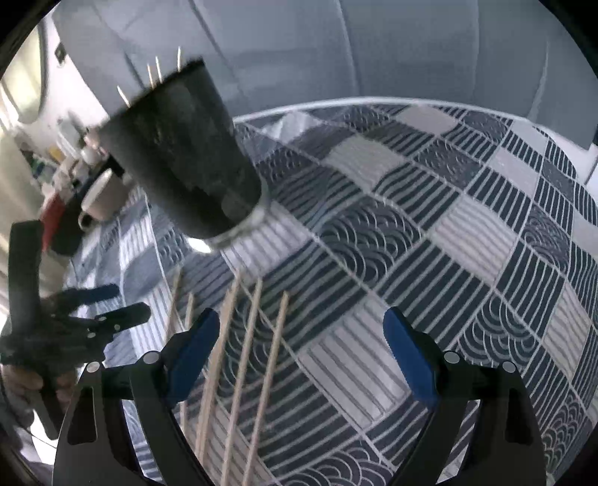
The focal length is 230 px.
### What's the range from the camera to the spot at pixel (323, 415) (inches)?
5.0 in.

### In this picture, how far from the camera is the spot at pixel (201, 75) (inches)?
4.8 in.

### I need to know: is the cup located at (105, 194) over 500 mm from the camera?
No.

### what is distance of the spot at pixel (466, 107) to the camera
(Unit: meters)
0.252 m.

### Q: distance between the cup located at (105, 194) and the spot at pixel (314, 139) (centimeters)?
38.4 cm.

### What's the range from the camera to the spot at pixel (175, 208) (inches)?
7.0 in.

